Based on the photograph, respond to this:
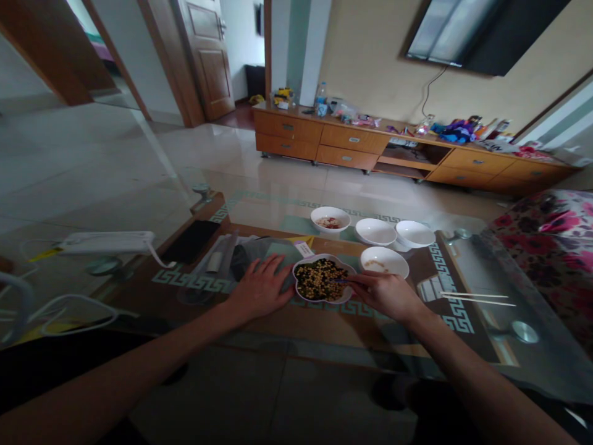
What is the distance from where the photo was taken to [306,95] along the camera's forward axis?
1.558 metres

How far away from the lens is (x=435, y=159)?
5.716ft

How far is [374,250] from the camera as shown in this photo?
470 mm

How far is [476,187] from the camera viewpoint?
1.754 meters

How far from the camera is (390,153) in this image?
1.737 m

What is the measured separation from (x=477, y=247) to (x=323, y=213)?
50.78 inches

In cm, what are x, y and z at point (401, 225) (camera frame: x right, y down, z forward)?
(32.5, 1.4, 56.5)

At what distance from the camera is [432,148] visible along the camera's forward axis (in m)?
1.784

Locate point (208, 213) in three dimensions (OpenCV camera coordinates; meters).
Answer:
(-0.319, -0.043, 0.743)

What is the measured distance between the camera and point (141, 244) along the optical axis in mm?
459

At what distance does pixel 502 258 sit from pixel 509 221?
0.970ft

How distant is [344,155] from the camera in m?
1.587

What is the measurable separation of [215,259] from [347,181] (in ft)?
5.024

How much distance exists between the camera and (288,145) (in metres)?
1.605

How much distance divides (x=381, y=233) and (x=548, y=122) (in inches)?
92.72

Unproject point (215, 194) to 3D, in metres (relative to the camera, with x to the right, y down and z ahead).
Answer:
(-0.316, -0.146, 0.796)
